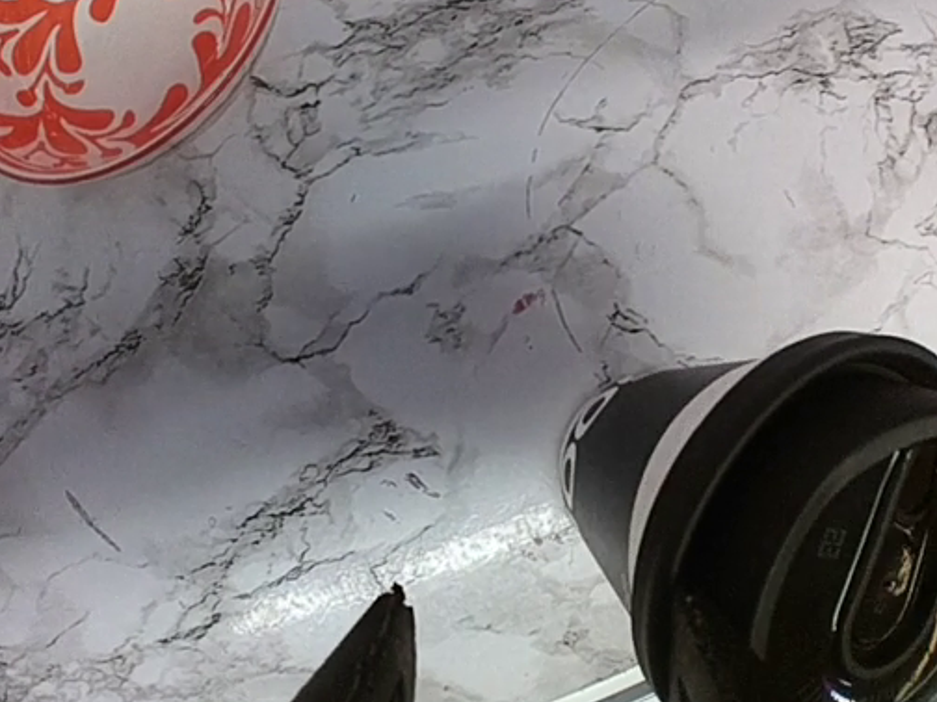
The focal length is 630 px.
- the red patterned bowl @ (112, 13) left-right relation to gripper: Left.
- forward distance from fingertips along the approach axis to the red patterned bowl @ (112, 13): 0.133 meters.
